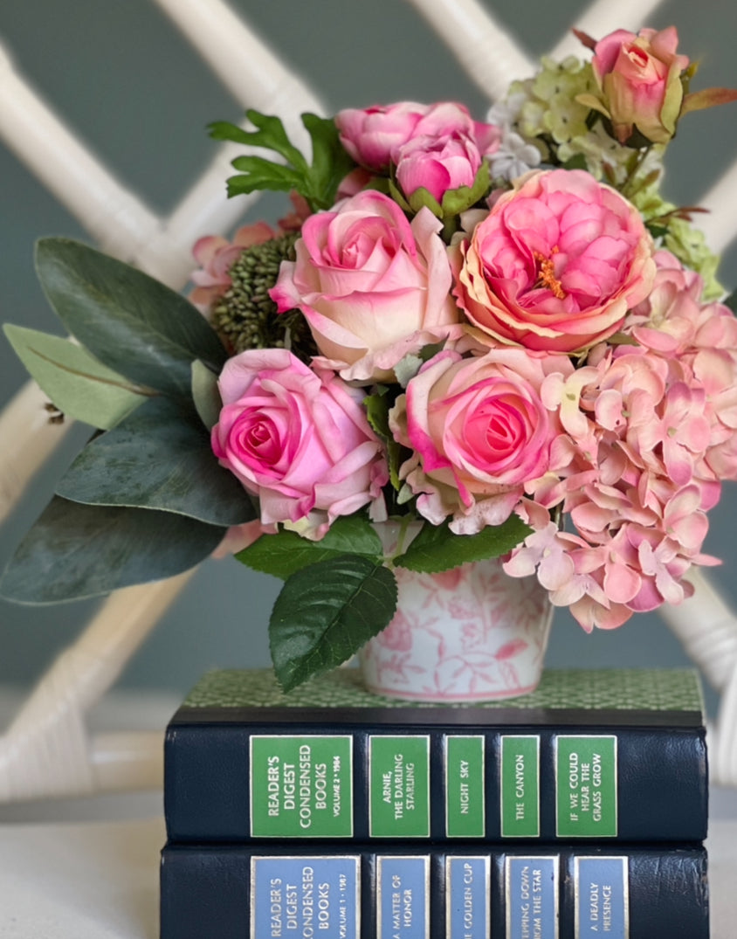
- Work out how long the green patterned book cover located at column 439, row 762 is. Answer in centimetres. Leave out the unit.
= 19.5
- Across, is the pink rose located at column 554, row 264 bigger than 5.4 cm? True or false?
= True
- What's the grasp width for the large green leaf located at column 158, row 468 (centimetres)? Leave out the unit.
= 4.2
- how far away is the large green leaf located at column 158, row 468 from the green patterned book cover located at column 439, row 762
Answer in centimetres. Leave out the unit.
= 15.2
